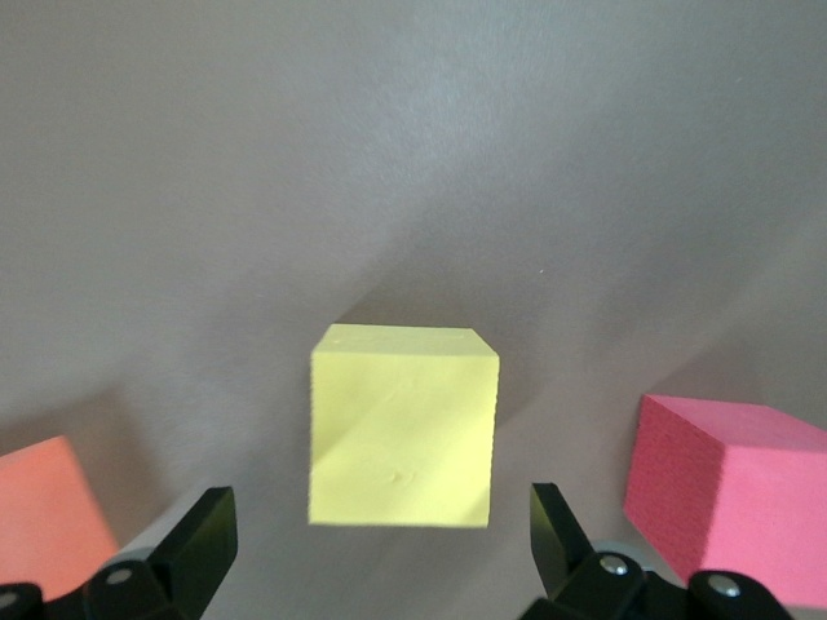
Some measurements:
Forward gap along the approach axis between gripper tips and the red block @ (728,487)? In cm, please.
1.3 cm
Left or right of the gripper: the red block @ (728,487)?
right
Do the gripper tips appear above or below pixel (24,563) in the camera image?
above
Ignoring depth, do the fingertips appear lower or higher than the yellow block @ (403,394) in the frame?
lower
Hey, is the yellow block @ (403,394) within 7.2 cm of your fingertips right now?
yes
